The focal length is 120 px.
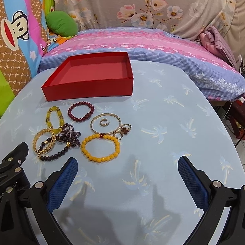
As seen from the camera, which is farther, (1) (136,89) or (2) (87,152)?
(1) (136,89)

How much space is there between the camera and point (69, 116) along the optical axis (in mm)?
266

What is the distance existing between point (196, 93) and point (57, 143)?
1.303ft

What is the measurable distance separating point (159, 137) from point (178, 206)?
0.132 meters

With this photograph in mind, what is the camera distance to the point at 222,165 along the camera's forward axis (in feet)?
0.579

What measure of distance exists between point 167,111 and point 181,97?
0.085 metres

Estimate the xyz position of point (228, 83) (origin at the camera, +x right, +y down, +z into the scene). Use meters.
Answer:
(0.595, -0.225, 0.483)

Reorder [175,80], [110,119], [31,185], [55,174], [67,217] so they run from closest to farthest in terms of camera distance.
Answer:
[55,174], [67,217], [31,185], [110,119], [175,80]

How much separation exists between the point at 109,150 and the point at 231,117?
185.4 centimetres

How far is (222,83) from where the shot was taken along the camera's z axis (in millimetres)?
483

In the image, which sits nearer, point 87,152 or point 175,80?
point 87,152

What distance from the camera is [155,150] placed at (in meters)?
0.212

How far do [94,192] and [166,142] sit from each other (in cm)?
15.4

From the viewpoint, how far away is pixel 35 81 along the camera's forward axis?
41.0cm

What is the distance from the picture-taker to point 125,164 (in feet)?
0.639

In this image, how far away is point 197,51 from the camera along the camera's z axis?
2.286 ft

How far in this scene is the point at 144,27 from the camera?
3.254 feet

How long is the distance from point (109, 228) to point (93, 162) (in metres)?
0.111

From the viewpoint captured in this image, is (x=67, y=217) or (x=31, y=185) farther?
(x=31, y=185)

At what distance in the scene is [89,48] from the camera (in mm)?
524

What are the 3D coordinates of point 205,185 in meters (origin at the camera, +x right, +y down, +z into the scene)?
(0.056, 0.043, 0.063)

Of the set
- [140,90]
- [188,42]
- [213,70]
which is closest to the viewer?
[140,90]

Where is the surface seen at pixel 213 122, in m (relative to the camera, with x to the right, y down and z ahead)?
(0.231, -0.001, 0.253)
